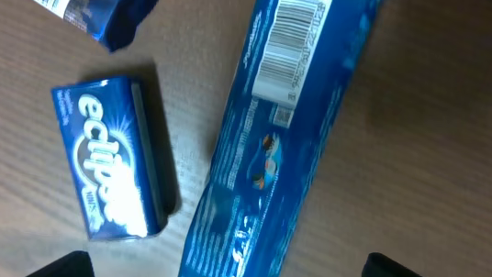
Knock the blue wrapper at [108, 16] into the blue packet at [308, 30]: which way does the blue packet at [308, 30] go on camera, right or left? right
Would shifting the blue wrapper a little to the right in the picture bring it closer to the blue packet at [308, 30] there? yes
